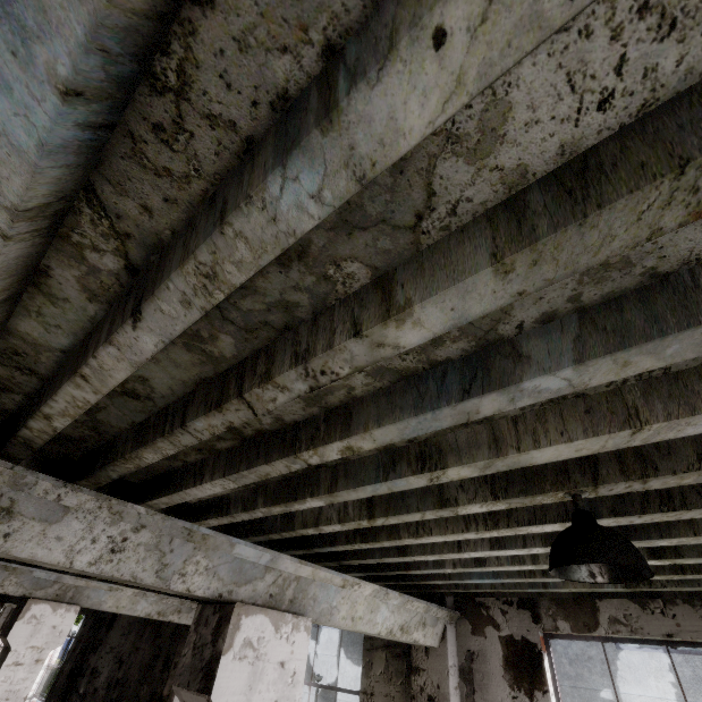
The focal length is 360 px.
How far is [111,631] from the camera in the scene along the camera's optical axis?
1034cm

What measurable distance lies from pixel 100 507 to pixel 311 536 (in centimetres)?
200

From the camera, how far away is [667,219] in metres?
0.82

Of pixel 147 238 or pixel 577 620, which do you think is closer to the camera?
pixel 147 238

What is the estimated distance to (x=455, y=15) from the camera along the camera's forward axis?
1.97 ft

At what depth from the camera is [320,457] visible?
77.4 inches

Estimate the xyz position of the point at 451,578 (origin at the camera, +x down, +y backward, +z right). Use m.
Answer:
(2.57, -4.07, 1.13)

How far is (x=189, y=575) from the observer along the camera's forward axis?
2671 millimetres

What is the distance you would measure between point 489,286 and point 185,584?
2970 mm

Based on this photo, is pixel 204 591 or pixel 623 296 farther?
pixel 204 591

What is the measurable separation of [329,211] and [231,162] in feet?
1.10

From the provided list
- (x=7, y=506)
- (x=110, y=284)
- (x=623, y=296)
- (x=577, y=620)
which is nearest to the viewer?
(x=623, y=296)

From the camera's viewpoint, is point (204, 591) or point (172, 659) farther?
point (172, 659)

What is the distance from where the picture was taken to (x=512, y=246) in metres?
0.93

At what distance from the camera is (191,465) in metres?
2.67

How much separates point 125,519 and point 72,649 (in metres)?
14.1

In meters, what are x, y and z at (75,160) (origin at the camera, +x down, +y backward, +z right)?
(-0.50, -0.95, -0.72)

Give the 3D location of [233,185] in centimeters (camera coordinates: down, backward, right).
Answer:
(-44, -97, -31)

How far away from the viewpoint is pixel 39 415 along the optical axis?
6.36 feet

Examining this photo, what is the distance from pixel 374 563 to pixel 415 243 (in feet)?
12.2

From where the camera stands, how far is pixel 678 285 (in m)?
1.08

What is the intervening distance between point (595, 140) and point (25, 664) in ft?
30.6

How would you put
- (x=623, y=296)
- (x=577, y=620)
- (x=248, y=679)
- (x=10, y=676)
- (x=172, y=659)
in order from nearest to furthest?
(x=623, y=296) → (x=248, y=679) → (x=577, y=620) → (x=10, y=676) → (x=172, y=659)
